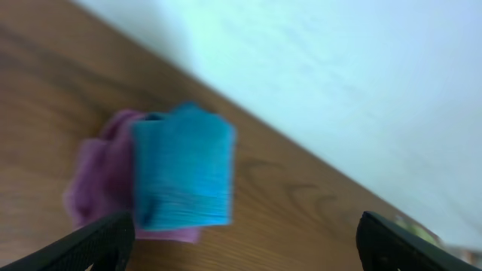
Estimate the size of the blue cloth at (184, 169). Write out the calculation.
Real size: about 12.9 cm
Endpoints: (183, 105), (185, 227)
Apparent size = sqrt((185 - 183)^2 + (227 - 105)^2) = 122 px
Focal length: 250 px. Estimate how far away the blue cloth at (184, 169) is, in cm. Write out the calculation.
Depth = focal length * real size / apparent size = 250 * 12.9 / 122 = 26.4 cm
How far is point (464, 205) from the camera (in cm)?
73.2
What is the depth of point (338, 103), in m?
0.449
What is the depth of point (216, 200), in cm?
29.6
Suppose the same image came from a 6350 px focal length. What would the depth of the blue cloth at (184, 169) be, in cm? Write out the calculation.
Depth = focal length * real size / apparent size = 6350 * 12.9 / 122 = 671.4 cm
